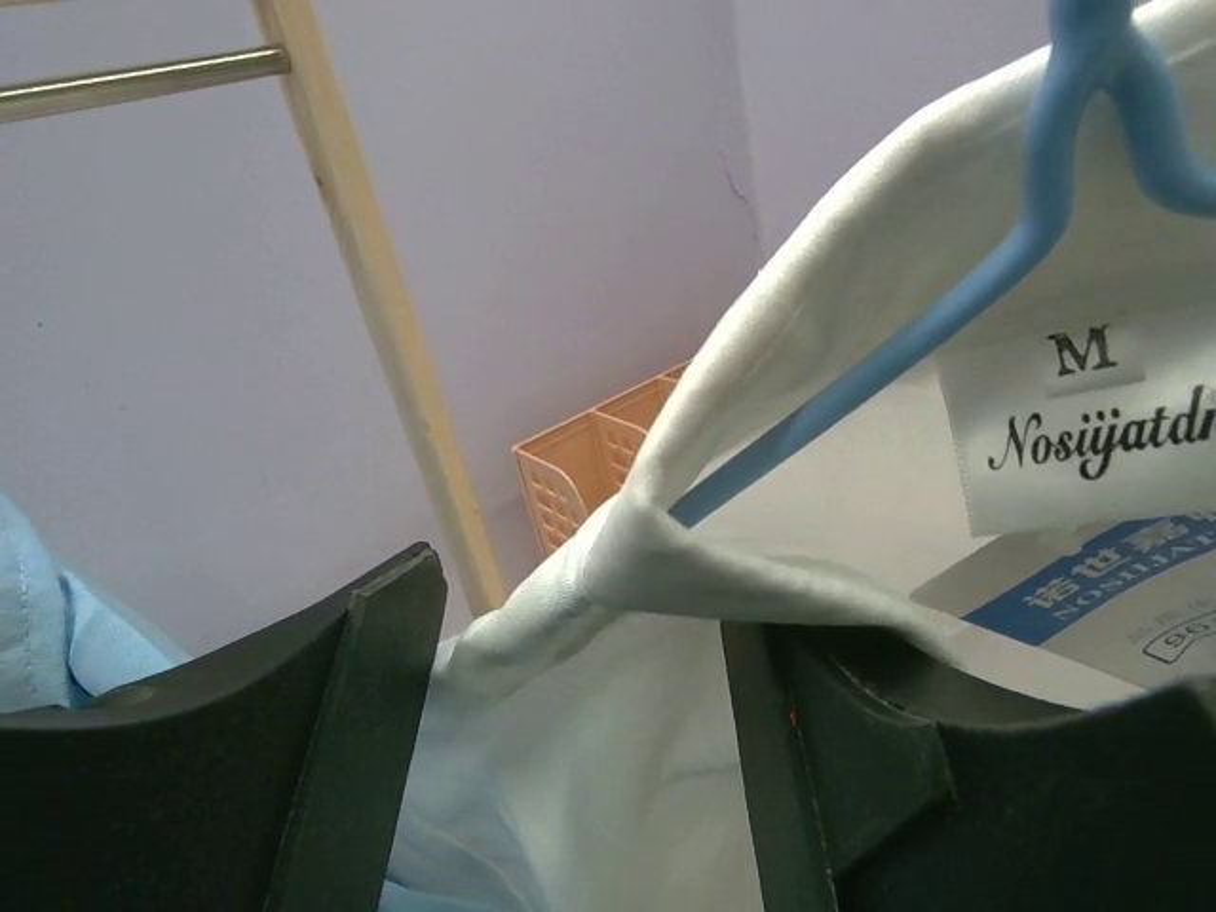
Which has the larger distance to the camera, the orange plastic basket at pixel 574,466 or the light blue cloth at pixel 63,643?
The orange plastic basket lies farther out.
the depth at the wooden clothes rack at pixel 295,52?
Looks like 0.263 m.
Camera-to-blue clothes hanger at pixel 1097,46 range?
Somewhere near 0.071 m.
